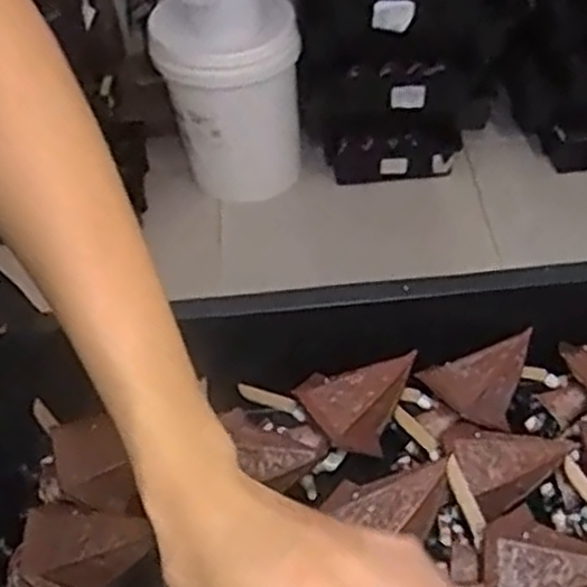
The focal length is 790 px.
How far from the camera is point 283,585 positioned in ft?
1.021

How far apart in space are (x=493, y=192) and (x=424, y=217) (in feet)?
0.539

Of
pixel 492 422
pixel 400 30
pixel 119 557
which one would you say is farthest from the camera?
pixel 400 30

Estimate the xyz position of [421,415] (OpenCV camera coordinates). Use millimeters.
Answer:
(80, 76, 480)

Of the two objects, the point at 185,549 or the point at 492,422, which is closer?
the point at 185,549

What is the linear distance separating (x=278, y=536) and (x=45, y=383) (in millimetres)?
246

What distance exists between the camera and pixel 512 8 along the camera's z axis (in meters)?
1.643

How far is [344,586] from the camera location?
313 millimetres

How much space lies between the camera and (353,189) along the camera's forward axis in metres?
1.844

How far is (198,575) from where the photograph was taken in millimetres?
323

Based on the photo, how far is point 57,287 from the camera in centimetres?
35.9

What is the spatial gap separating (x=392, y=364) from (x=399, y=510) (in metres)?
0.104

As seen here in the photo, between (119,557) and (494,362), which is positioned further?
(494,362)

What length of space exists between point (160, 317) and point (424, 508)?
0.562 ft

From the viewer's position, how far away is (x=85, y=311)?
354 mm

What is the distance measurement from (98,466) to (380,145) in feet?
4.718

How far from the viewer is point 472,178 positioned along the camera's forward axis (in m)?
1.802

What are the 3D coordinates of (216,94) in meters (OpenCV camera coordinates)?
(-0.142, -0.381, 1.691)

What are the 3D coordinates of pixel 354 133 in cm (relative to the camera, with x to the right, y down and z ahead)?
(14.1, -33.8, 180.6)

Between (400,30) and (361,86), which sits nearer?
(400,30)

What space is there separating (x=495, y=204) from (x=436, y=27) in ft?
1.273

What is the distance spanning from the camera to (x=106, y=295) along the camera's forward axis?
0.353m

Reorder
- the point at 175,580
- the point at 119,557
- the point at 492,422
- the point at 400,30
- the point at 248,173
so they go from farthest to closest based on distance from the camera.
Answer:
1. the point at 248,173
2. the point at 400,30
3. the point at 492,422
4. the point at 119,557
5. the point at 175,580
